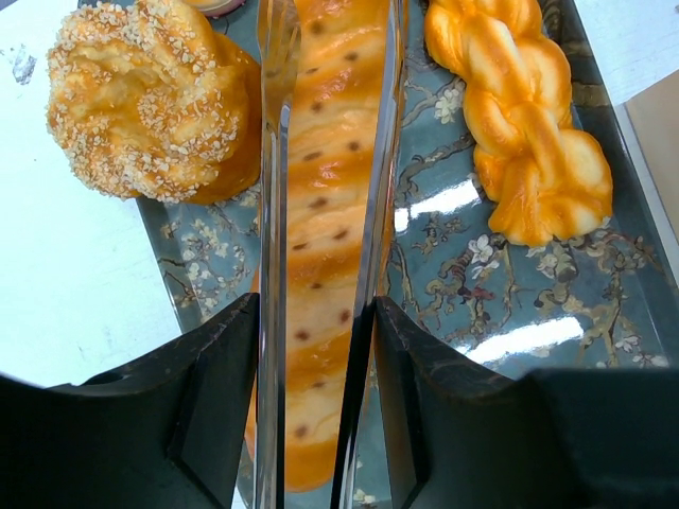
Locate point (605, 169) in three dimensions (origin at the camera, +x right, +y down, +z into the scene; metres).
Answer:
(0.154, -0.050, 0.232)

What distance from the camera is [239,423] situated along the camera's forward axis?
0.386 feet

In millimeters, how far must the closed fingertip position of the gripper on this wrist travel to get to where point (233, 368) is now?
45

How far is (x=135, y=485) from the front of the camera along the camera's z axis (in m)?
0.064

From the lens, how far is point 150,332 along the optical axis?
1.090ft

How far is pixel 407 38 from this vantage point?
26.4 centimetres

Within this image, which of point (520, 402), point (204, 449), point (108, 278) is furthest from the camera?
point (108, 278)

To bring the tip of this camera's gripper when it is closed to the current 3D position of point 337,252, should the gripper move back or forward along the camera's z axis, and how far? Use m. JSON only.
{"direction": "forward", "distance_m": 0.088}

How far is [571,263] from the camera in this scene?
0.256 m

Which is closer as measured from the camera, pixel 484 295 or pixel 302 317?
pixel 302 317

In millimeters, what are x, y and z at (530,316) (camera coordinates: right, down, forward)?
(127, 37, 263)

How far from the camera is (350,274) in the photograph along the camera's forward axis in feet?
0.778

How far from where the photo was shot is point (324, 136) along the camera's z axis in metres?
0.234

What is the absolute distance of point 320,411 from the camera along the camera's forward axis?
0.789 ft

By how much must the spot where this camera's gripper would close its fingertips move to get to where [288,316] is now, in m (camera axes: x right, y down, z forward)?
(-0.020, 0.017, 0.092)

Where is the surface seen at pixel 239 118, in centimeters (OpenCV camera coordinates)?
(-5.0, -7.6, 22.4)

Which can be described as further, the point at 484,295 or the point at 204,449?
the point at 484,295

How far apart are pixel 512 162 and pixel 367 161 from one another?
3.30 inches

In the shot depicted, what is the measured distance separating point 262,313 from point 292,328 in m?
0.096

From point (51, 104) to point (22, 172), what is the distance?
0.157m

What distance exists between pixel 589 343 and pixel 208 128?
25.9cm

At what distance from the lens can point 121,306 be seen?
0.337m

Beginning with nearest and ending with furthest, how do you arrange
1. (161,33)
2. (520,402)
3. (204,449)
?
(520,402) < (204,449) < (161,33)

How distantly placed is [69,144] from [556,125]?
279mm

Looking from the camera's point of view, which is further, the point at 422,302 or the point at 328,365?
the point at 422,302

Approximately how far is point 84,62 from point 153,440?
0.247m

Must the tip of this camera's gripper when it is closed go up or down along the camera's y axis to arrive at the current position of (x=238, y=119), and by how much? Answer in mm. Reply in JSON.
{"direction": "up", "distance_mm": 92}
